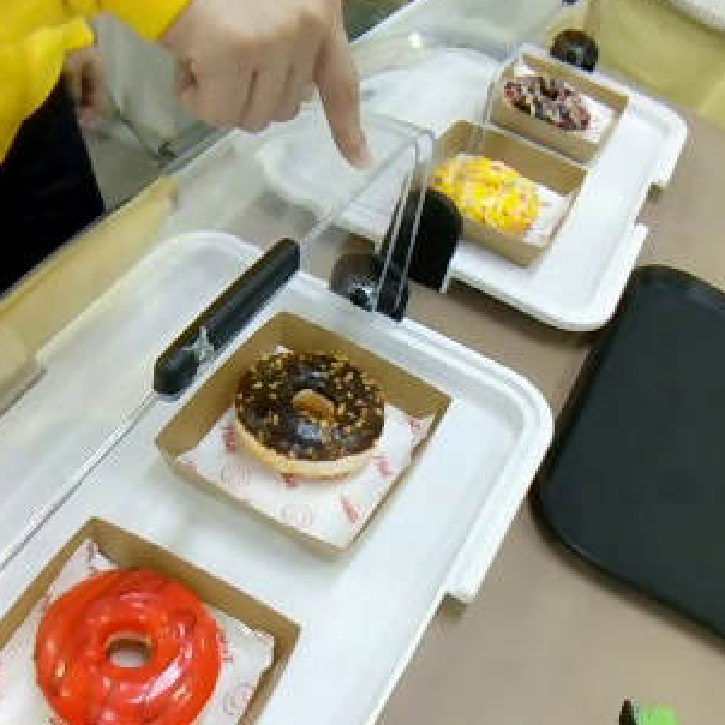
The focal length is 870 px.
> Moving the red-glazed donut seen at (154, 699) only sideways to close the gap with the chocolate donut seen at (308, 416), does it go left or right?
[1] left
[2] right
2
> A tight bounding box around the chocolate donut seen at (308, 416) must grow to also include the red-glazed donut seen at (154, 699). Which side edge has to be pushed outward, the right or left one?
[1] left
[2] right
1
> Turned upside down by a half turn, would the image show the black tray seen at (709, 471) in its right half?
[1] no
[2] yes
1
